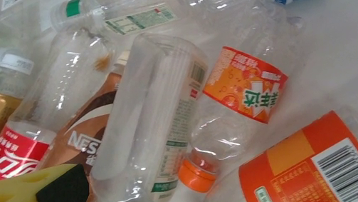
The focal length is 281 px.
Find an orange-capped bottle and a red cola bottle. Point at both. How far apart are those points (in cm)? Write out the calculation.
Orange-capped bottle: pixel (242, 91), depth ~ 20.0 cm
Red cola bottle: pixel (14, 152), depth ~ 24.5 cm
Difference in the image plane ~ 20.6 cm
Depth difference = 24.5 - 20.0 = 4.5 cm
Straight-line distance = sqrt(difference in the image plane**2 + depth difference**2) = sqrt(20.6**2 + 4.5**2) = 21.1 cm
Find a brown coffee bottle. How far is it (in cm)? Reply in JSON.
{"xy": [86, 137], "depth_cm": 23.3}
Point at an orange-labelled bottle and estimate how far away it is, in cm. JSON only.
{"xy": [306, 188], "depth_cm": 16.0}
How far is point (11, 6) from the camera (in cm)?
33.2
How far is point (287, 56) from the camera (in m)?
0.218
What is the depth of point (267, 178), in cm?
17.1
